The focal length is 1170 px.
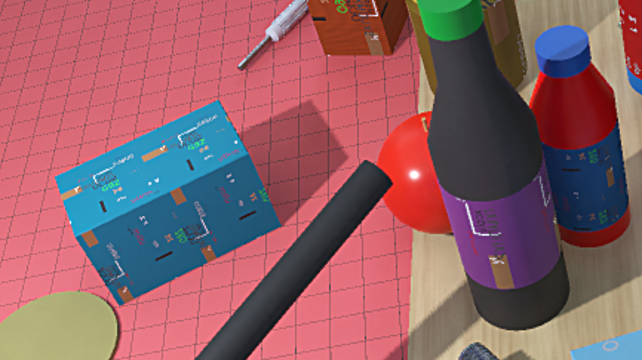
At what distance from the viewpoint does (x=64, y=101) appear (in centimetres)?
99.8

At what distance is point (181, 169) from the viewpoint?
778mm

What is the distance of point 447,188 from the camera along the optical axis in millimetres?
632

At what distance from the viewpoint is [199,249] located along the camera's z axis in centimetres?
80.5

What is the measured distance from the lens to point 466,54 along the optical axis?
0.572 meters

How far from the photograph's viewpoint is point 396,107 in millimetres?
876

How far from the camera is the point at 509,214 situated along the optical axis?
0.628 m

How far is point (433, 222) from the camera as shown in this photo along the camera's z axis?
0.735m

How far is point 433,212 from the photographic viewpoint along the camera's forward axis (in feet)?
2.387
